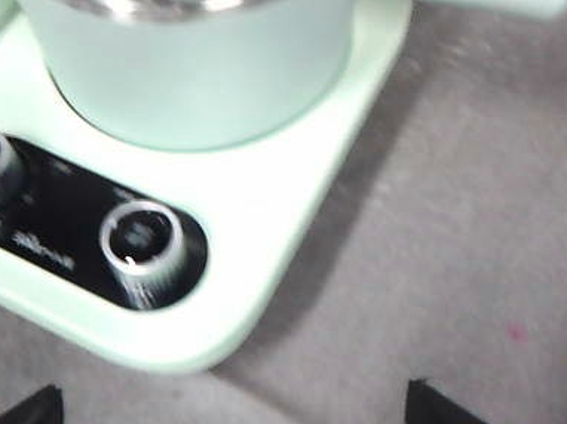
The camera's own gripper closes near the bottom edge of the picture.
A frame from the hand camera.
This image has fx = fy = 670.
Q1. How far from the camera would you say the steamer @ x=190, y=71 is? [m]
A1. Its depth is about 0.259 meters.

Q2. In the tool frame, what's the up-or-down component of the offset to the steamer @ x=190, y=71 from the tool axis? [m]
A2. 0.041 meters up relative to the gripper axis.

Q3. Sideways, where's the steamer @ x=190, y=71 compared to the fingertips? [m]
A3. From here, 0.016 meters to the left.

